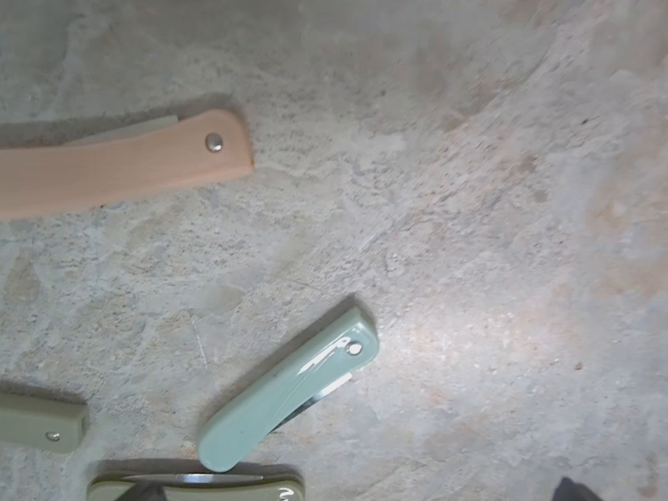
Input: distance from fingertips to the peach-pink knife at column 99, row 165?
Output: 5.0 in
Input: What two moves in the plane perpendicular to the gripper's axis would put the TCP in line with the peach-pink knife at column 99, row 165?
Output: 3.4 in to the left; 2.1 in up
